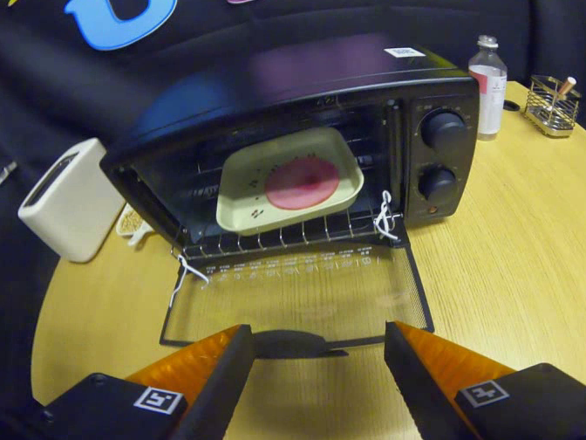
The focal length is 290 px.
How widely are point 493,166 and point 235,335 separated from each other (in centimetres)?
40.8

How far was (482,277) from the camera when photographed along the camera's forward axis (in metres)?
0.243

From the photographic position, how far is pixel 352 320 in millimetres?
260

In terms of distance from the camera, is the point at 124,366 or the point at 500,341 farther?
the point at 124,366

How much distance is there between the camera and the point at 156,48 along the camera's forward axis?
1.751 feet

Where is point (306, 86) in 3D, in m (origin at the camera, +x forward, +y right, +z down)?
(0.197, 0.009, -0.117)

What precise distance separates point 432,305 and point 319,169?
0.198 metres

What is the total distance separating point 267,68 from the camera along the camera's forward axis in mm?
260

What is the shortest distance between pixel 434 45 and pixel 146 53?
2.476ft

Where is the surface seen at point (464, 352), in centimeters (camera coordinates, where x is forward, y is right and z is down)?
(9.5, 7.3, 6.7)

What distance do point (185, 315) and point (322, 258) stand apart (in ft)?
0.600

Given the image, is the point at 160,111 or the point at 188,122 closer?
the point at 188,122

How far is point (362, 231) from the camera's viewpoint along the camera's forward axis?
0.265 meters

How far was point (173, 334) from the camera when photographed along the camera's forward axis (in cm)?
29.4

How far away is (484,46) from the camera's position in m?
0.263

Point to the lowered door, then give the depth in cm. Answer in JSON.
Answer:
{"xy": [296, 299], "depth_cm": 29.3}

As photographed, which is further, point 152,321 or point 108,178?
point 152,321

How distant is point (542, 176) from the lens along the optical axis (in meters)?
0.290
